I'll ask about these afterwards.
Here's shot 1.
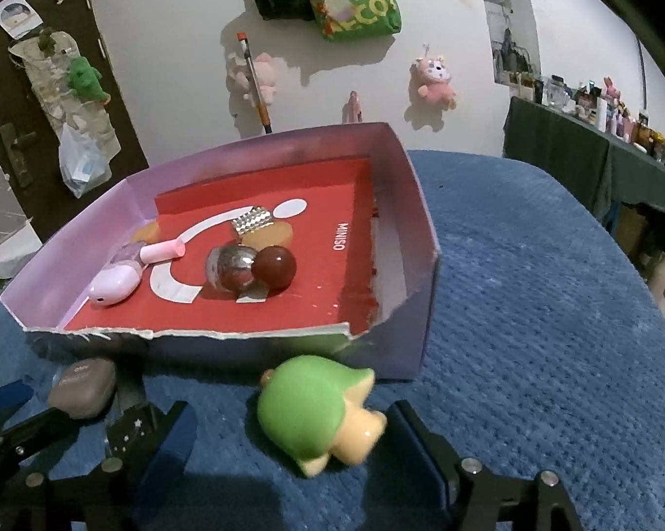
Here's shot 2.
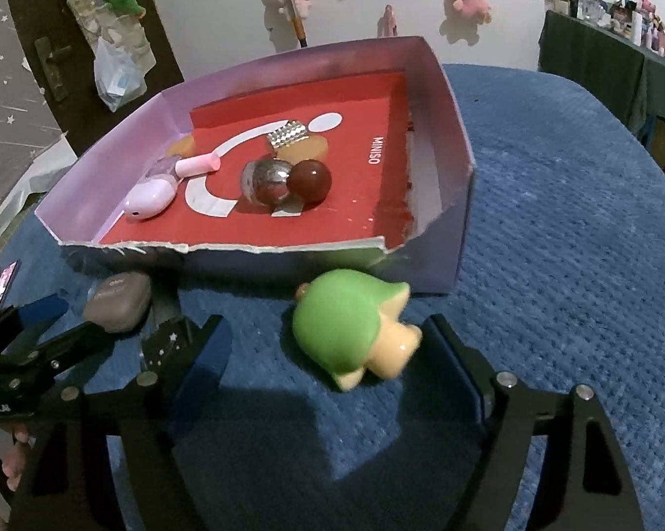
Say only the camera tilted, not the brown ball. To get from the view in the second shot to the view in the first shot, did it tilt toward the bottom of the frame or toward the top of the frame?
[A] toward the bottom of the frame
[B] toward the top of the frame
B
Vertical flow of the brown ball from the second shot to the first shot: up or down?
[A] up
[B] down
B
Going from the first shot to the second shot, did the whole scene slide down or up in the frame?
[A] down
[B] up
B
